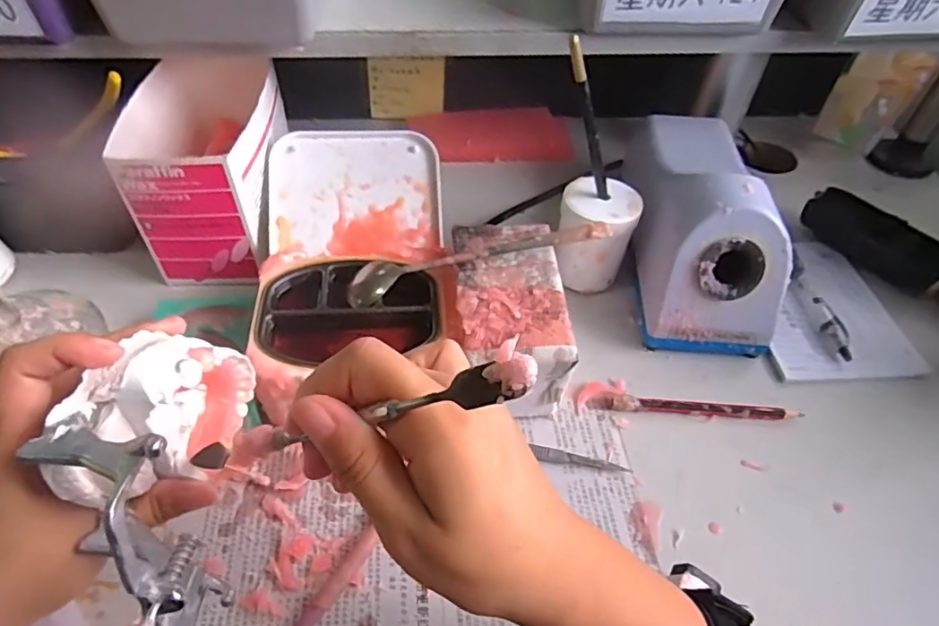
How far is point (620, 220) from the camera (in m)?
0.398
